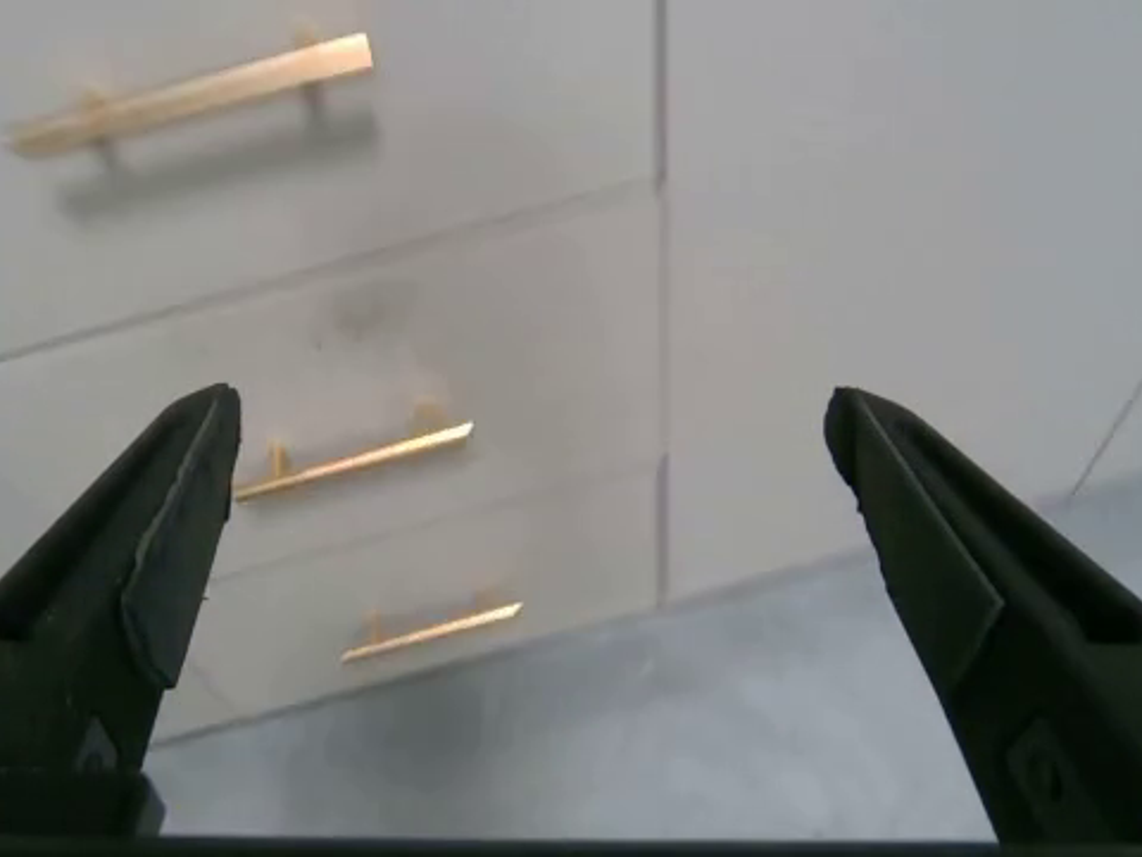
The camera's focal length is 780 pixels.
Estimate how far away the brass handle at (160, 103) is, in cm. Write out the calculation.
Real size ~ 14.8 cm
Edges: (10, 143), (366, 49)
Size in the image = sqrt((366 - 10)**2 + (143 - 49)**2) = 368 px
Distance = focal length * real size / size in the image = 780 * 14.8 / 368 = 31.4 cm
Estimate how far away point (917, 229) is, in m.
0.442
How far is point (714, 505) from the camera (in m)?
0.575
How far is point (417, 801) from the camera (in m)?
0.775
